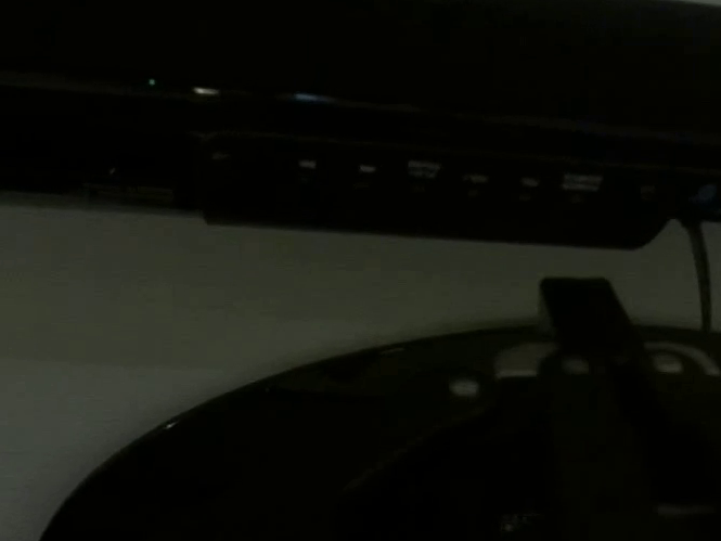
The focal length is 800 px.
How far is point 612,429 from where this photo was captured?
10.6 centimetres

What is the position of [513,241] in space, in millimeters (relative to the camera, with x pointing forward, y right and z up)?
(198, 39, 7)

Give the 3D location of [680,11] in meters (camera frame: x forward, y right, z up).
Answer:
(0.215, 0.091, 0.074)

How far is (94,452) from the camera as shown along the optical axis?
0.299 m

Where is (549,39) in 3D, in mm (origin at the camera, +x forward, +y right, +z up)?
(195, 48, 59)

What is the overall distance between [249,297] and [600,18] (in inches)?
5.81

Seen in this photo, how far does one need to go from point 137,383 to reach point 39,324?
38 mm

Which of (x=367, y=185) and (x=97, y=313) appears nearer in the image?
(x=367, y=185)

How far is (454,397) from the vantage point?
12.1 centimetres

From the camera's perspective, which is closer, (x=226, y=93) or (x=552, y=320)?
(x=552, y=320)

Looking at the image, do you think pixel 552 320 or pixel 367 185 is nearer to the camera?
pixel 552 320

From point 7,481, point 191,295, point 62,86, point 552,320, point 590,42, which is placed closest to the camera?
point 552,320

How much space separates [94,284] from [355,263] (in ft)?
0.282

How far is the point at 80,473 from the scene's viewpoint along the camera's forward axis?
0.302 metres

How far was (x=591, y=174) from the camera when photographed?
183mm

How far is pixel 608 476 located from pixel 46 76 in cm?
13.9

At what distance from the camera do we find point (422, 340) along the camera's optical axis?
285 mm

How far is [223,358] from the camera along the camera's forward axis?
0.944 feet

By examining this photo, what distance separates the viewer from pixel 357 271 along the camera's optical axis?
0.915ft

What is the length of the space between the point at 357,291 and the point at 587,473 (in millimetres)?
188

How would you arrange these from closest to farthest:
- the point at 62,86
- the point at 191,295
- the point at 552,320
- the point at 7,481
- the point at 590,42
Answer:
the point at 552,320 < the point at 62,86 < the point at 590,42 < the point at 191,295 < the point at 7,481

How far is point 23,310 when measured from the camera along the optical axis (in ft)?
0.904

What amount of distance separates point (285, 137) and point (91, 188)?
4.7 centimetres
